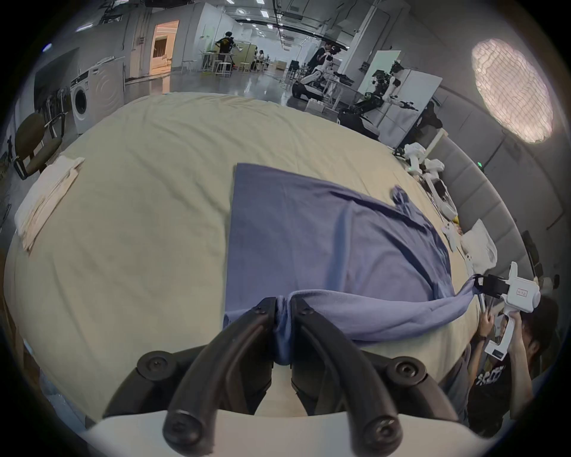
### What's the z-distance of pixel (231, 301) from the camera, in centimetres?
18.4 cm

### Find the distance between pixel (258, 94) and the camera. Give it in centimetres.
252.5 cm

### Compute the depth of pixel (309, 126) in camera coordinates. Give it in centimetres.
59.9 cm

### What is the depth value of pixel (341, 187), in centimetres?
38.2 cm

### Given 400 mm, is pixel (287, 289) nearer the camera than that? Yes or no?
Yes

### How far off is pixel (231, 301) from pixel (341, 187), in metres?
0.337 m

